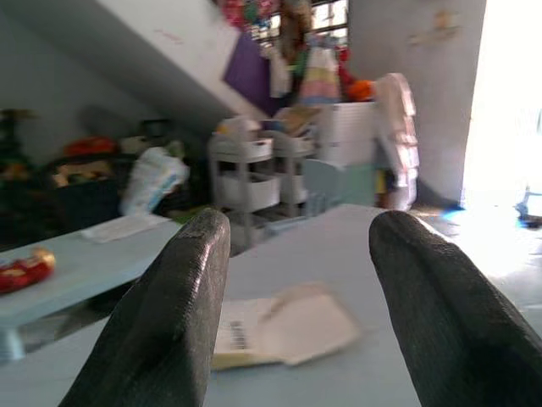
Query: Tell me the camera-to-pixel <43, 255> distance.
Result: approximately 1.081 metres
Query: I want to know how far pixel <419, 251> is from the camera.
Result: approximately 0.076 metres
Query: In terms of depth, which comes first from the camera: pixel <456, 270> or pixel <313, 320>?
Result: pixel <456, 270>
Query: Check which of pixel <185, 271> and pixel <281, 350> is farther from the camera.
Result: pixel <281, 350>
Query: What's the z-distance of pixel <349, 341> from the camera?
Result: approximately 0.354 metres
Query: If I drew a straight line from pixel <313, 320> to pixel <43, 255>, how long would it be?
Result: approximately 1.031 metres
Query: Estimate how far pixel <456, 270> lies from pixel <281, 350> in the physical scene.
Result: approximately 0.310 metres
